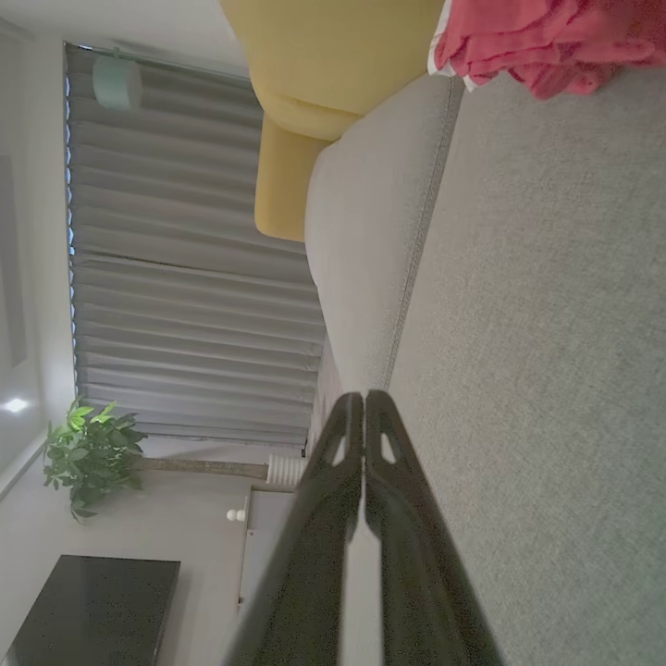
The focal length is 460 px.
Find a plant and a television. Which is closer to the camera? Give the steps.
Plant: at (89, 450), depth ≈ 333.0 cm
Television: at (93, 625), depth ≈ 240.4 cm
Compare the depths: 240.4 < 333.0
Answer: television
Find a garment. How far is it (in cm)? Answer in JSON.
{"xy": [558, 43], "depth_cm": 13.4}
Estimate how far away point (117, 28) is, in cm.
225.0
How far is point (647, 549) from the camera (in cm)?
13.6
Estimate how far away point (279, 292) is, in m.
3.759
